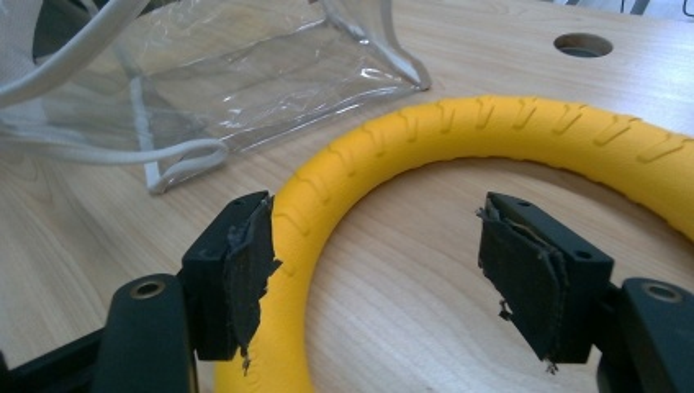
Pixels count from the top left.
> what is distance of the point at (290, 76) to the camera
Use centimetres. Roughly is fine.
36
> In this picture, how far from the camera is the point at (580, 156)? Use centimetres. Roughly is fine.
21
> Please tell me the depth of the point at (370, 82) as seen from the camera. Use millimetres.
333
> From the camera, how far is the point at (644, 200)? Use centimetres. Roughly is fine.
20
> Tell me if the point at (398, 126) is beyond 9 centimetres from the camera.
Yes.
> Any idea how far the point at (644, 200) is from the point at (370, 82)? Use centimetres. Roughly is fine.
23
